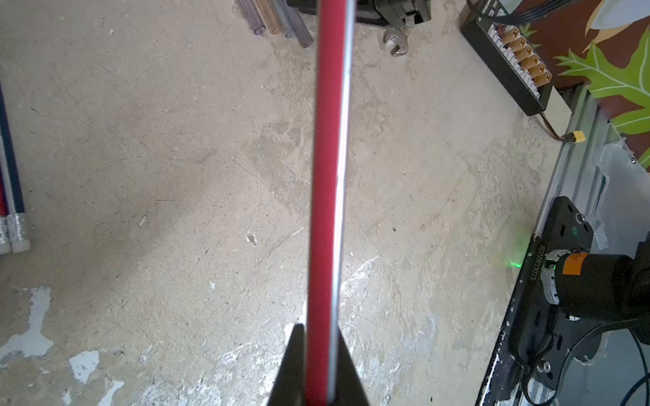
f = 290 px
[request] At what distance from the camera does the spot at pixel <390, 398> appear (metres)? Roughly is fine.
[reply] It's roughly 0.25 meters from the lens.
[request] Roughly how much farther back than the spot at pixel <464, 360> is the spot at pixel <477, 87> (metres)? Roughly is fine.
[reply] My estimate is 0.06 meters.
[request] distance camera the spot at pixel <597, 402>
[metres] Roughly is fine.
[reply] The spot at pixel <597, 402> sits about 0.36 meters away.
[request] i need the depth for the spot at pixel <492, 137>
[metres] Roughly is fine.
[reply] That's 0.34 meters.
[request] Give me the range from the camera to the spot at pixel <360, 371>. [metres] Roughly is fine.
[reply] Roughly 0.24 meters from the viewpoint.
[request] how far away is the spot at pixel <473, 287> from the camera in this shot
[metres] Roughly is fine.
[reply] Approximately 0.30 meters.
